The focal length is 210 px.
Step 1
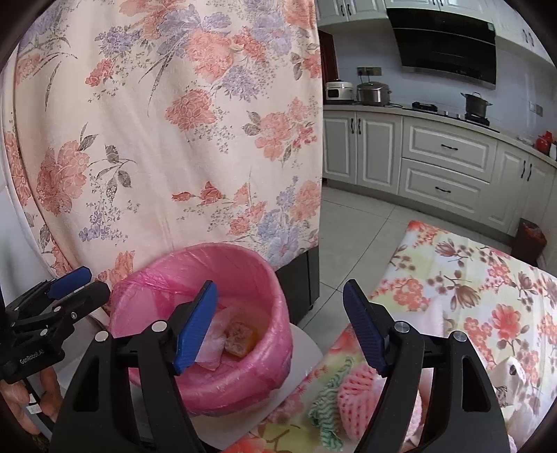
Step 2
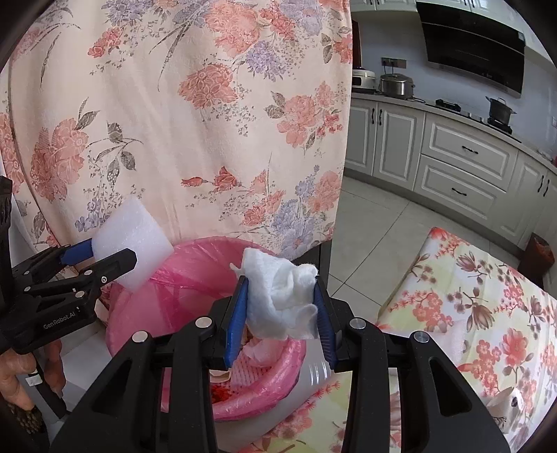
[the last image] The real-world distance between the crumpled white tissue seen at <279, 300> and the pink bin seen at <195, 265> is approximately 24.3 centimetres.
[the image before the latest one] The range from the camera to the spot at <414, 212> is 147.2 centimetres.
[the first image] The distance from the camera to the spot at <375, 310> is 8.1 centimetres.
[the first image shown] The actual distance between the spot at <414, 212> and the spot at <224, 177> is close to 161.4 centimetres.
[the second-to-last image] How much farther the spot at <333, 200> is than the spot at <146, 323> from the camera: 152.5 centimetres.
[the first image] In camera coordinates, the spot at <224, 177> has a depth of 37.1 centimetres.
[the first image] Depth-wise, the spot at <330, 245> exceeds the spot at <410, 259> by 100.7 centimetres.
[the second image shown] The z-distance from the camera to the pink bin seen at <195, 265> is 31.2 centimetres.
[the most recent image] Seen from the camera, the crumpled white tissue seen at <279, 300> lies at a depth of 10.7 centimetres.
